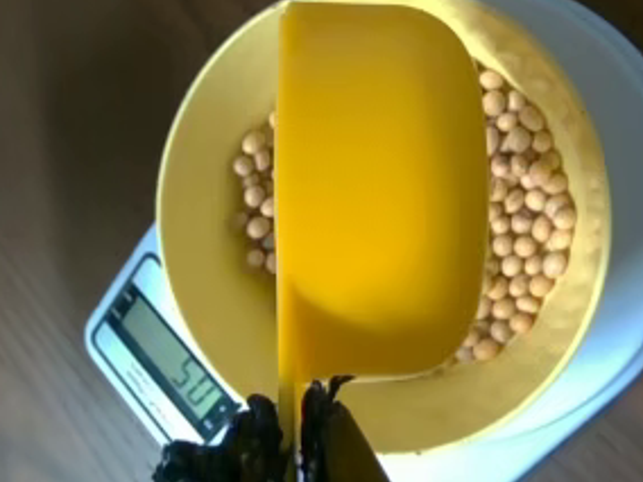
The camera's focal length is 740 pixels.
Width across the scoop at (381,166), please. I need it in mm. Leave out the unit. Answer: 30
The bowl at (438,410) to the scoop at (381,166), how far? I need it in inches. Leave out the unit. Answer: 4.4
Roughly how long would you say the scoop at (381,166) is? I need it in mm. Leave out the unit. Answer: 55
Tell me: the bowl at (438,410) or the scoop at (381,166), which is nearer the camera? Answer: scoop
